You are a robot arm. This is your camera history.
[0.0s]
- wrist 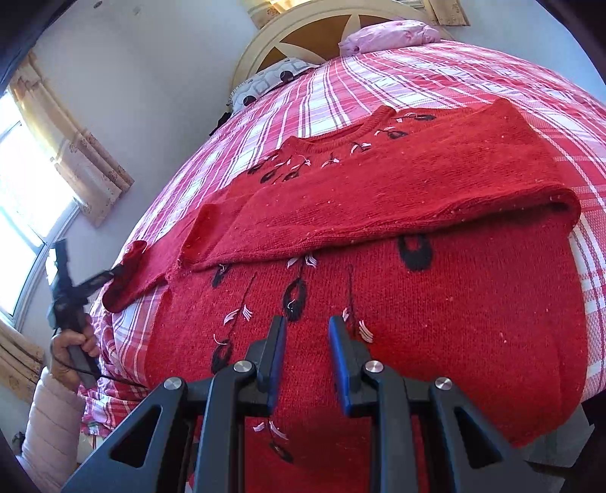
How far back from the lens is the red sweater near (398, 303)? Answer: Somewhere near 11.4 centimeters.
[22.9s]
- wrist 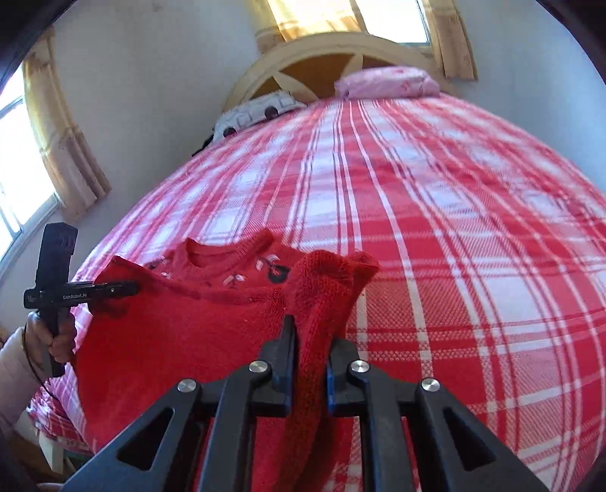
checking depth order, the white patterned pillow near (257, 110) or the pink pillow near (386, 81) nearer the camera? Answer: The pink pillow, by the look of it.
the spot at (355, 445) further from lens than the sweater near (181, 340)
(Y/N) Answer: N.
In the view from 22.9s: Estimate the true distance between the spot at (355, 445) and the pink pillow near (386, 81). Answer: Estimated: 136.5 centimeters.
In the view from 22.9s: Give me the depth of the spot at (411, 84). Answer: 87.4 centimeters or so.
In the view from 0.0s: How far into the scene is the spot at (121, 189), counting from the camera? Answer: Depth: 107.1 centimeters.
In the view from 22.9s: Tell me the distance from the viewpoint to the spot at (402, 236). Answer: The camera is 21.6 centimeters from the spot at (402, 236).
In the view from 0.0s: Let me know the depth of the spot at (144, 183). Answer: About 133.6 centimeters.
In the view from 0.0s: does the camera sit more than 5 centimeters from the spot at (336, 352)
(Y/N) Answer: Y.
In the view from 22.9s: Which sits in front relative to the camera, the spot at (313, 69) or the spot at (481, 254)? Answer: Pretty sure it's the spot at (481, 254).
